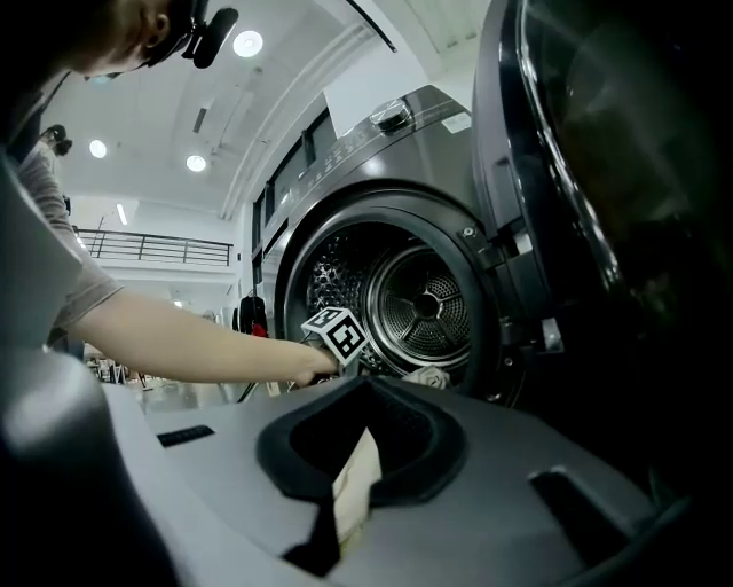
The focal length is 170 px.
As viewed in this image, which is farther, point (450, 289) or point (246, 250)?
point (246, 250)

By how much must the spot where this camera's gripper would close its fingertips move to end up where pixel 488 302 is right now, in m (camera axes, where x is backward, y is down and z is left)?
(-0.049, -0.043, -0.134)

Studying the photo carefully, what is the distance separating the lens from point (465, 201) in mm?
157

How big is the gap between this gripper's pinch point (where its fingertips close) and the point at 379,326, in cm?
65.7

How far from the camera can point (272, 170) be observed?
11.661ft

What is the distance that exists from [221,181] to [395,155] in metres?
6.118

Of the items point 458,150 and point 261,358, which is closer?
point 458,150

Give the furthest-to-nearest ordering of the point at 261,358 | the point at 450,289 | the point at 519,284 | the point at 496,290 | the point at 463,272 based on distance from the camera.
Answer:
the point at 450,289 > the point at 261,358 > the point at 463,272 > the point at 496,290 > the point at 519,284

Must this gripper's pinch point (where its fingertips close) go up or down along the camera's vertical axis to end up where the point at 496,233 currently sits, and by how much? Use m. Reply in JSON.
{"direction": "up", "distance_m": 0.099}

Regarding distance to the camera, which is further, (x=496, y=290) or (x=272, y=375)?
(x=272, y=375)

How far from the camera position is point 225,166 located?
10.517 feet

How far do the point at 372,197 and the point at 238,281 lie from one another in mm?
4909

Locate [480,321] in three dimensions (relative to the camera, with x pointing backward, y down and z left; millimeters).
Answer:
(-160, 31, -121)

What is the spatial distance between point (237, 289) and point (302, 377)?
16.010 ft

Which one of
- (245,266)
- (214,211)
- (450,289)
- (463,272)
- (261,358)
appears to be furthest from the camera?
(214,211)

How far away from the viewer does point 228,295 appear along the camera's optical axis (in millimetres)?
4475

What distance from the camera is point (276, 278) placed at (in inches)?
14.91

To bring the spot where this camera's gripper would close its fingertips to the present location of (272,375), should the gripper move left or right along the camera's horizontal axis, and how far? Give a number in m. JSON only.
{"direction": "left", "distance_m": 0.131}

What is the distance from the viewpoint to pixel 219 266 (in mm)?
4089

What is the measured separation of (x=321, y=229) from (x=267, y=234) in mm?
249

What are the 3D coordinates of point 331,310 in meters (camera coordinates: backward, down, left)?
(-0.296, 0.032, 0.060)

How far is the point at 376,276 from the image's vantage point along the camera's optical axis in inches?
29.32

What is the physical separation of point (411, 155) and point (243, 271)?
466.6 centimetres

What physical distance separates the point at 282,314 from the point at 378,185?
35.3 cm

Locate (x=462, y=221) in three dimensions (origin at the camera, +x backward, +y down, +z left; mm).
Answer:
(-171, -79, -108)

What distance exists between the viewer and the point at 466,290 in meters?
0.170

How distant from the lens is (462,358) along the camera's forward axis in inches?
21.39
